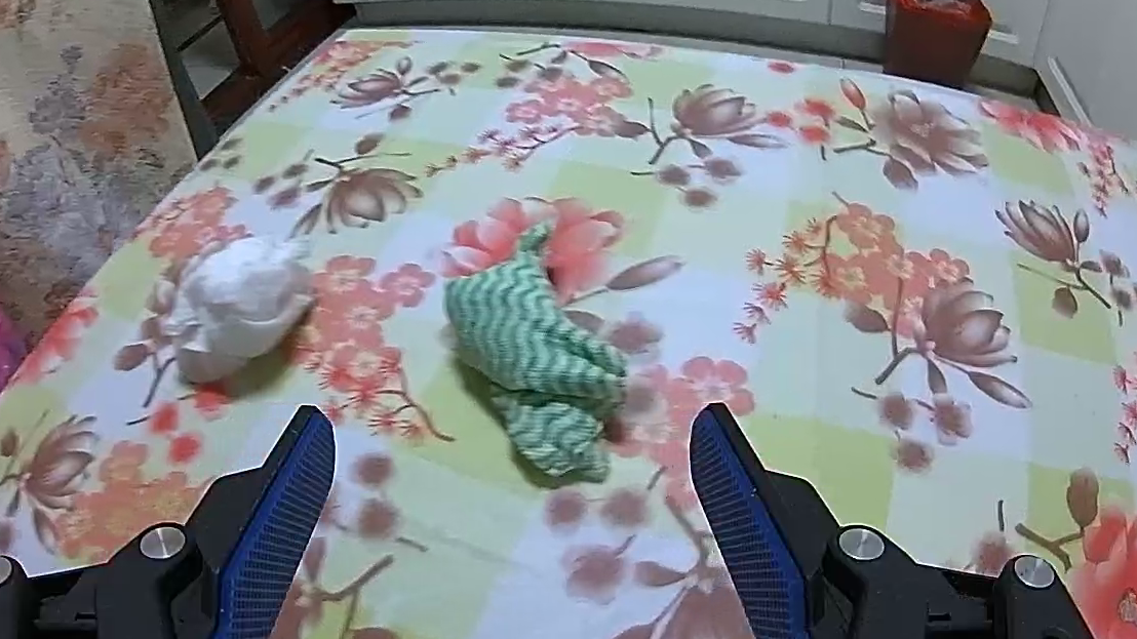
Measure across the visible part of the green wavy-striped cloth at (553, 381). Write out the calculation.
True size ≈ 8.3 cm
Edges: (491, 265), (605, 477)
Apparent size = √((605 - 491)² + (477 - 265)²) = 241 px
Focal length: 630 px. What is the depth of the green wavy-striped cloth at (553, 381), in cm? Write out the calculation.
Depth = focal length × true size / apparent size = 630 × 8.3 / 241 = 21.7 cm
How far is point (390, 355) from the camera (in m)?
0.250
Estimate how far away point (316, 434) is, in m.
0.108
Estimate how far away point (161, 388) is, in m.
0.255
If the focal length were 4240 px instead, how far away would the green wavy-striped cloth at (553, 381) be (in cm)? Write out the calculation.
Depth = focal length × true size / apparent size = 4240 × 8.3 / 241 = 146.0 cm
